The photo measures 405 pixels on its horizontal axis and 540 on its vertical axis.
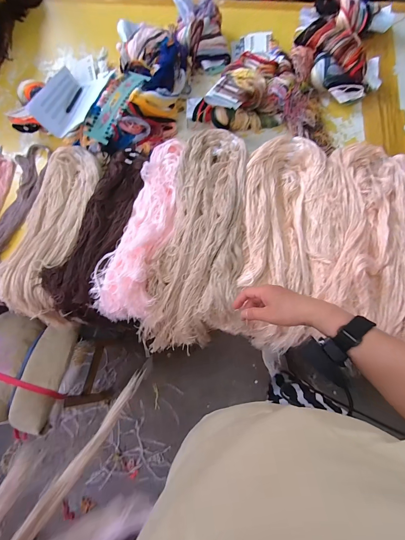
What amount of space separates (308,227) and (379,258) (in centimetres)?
17.3

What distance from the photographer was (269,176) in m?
0.71

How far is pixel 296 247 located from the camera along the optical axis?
648 millimetres

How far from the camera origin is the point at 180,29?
935 mm

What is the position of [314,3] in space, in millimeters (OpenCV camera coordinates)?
(390, -929, 957)

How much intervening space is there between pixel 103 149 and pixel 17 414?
784mm

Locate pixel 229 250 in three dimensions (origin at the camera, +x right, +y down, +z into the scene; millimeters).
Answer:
(61, -44, 614)

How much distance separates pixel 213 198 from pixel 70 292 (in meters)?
0.41

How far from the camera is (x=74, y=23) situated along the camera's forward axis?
1063 millimetres

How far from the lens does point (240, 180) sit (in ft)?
2.28

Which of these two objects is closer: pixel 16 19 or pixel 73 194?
pixel 73 194

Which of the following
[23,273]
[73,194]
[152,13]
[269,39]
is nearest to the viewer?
[23,273]

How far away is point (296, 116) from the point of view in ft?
2.67

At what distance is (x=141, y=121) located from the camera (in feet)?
2.57

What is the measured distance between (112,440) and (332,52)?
1613 mm

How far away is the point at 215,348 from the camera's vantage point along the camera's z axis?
1.28m

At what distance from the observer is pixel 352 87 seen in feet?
2.80

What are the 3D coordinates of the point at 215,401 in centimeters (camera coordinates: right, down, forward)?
(5.7, 58.9, 121.4)

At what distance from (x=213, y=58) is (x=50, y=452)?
1.60 m

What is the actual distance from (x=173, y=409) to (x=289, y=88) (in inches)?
49.05

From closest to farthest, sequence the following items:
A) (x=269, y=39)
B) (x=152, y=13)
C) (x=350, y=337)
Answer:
(x=350, y=337) → (x=269, y=39) → (x=152, y=13)

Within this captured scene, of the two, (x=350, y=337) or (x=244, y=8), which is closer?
(x=350, y=337)

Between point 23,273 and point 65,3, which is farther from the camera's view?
point 65,3
